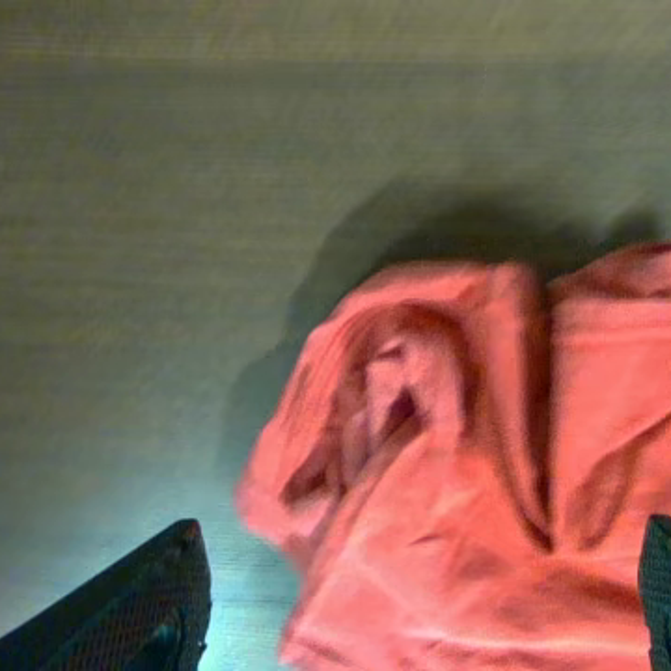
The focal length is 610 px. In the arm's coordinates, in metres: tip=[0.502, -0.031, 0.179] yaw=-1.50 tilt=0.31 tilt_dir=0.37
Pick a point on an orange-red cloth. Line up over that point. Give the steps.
Orange-red cloth: at (504, 418)
Spot straight below the gripper: (460, 365)
Offset right in the picture ≈ 0.018 m
Offset up in the picture ≈ -0.020 m
Picture right, in the arm's axes = (cos(yaw), sin(yaw)) = (cos(-1.50), sin(-1.50)) = (0.071, -0.997)
Picture up, in the arm's axes = (-sin(yaw), cos(yaw)) = (0.997, 0.071)
Move = offset right * picture right + offset up * picture up = 0.018 * (0.071, -0.997) + (-0.020) * (0.997, 0.071) = (-0.019, -0.019) m
Target = tip + move = (0.502, -0.031) + (-0.019, -0.019) = (0.483, -0.050) m
Length of the move = sqrt((-0.019)^2 + (-0.019)^2) = 0.027 m
Lined up to begin with (within 0.02 m)? 0.027 >= 0.02, so no
